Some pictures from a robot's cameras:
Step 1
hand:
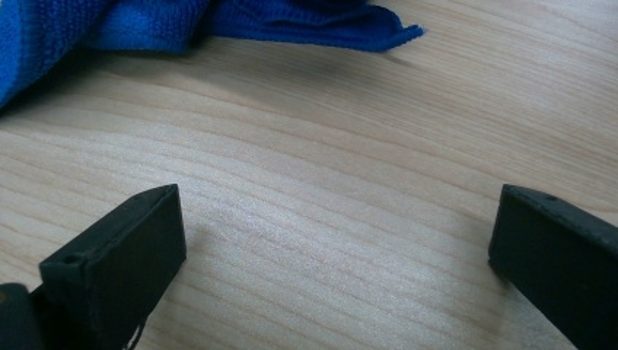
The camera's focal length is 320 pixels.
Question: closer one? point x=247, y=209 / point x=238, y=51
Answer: point x=247, y=209

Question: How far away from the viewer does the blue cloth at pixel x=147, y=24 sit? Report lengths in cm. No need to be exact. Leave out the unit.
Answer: 12

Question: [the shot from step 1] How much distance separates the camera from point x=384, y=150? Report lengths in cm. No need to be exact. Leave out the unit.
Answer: 11

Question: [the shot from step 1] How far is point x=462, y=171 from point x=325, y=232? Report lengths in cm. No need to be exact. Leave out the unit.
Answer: 5

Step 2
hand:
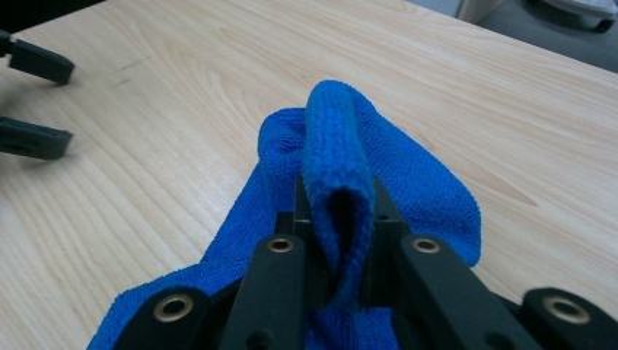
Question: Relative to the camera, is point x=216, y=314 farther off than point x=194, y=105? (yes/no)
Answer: no

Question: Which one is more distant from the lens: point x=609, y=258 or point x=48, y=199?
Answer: point x=48, y=199

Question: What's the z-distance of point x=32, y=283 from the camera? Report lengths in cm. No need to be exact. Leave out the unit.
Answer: 18

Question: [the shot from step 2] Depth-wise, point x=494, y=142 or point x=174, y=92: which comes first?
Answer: point x=494, y=142

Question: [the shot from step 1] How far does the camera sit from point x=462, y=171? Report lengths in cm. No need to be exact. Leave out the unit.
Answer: 11

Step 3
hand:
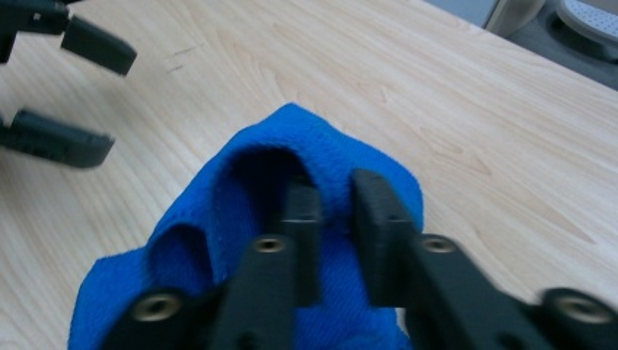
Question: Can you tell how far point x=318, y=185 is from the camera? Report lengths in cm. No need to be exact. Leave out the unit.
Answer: 10

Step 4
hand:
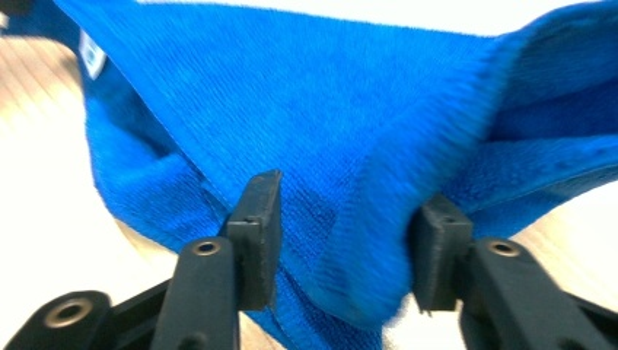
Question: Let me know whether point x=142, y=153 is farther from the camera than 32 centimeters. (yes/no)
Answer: no

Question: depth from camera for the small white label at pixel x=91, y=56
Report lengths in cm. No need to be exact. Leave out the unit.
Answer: 16

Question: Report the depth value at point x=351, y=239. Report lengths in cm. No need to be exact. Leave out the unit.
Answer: 9

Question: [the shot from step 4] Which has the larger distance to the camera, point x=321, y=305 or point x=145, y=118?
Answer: point x=145, y=118

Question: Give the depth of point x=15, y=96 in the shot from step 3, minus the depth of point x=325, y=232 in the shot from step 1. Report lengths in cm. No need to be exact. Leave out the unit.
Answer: 15

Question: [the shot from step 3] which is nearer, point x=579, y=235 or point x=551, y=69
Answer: point x=579, y=235

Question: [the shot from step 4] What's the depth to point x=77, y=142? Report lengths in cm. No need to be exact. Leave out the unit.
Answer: 16

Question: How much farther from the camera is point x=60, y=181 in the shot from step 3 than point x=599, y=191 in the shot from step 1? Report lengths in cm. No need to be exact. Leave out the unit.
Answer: 10

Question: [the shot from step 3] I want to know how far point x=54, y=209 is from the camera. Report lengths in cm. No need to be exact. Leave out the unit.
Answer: 19

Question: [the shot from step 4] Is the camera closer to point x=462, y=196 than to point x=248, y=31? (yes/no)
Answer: yes

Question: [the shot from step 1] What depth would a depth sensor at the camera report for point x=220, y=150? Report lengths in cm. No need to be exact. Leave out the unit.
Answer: 11

